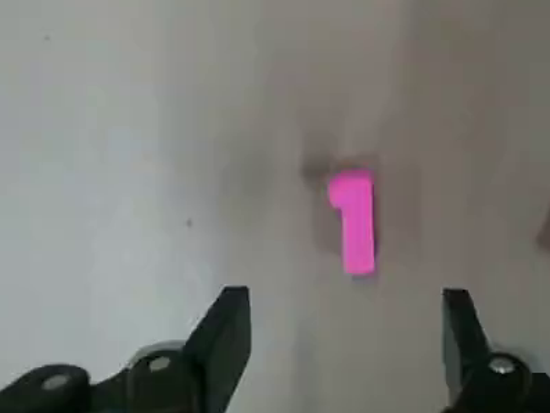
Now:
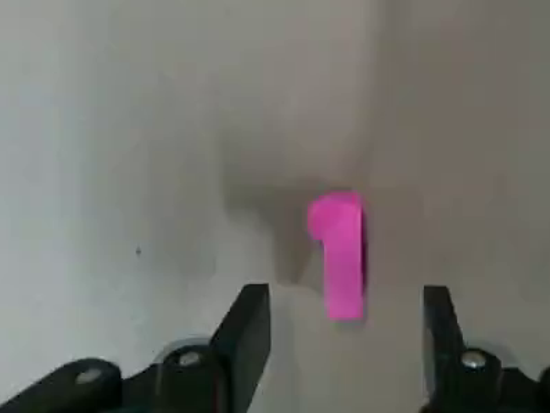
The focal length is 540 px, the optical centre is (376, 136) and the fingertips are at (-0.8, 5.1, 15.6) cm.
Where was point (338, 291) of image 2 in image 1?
[354, 252]
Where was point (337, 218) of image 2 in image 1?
[352, 191]
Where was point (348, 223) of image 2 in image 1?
[361, 195]
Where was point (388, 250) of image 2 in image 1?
[396, 217]
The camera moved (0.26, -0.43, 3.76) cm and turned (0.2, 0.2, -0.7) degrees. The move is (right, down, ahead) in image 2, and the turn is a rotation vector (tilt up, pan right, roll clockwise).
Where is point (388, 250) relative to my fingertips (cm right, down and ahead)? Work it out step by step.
In image 1: (396, 217)
Lens distortion: small
With the camera's turn undone = (396, 217) rotated by (-0.2, -0.2, 0.7) degrees = (393, 219)
Parallax in y = 219 − 250 = -31 px
Pixels from centre = 219 − 136 = 83 px
Depth = (focal length × move down − pixels from centre × move ahead) ÷ parallax = (540 × (-0.43) − 83 × 3.76) ÷ (-31) = (-232.2 − 312.08) ÷ (-31) = -544.28 ÷ (-31) = 17.6 cm
Right of the camera = (x − centre x) × depth ÷ focal length = (388 − 376) × 17.6 ÷ 540 = 0.4 cm
Down from the camera = (y − centre y) × depth ÷ focal length = (250 − 136) × 17.6 ÷ 540 = 3.7 cm
From the fingertips = (right, down, depth) − fingertips = (0.4, 3.7, 17.6) − (-0.8, 5.1, 15.6) = (1.2, -1.4, 2.0) cm
Would the fingertips close on that exact spot? no
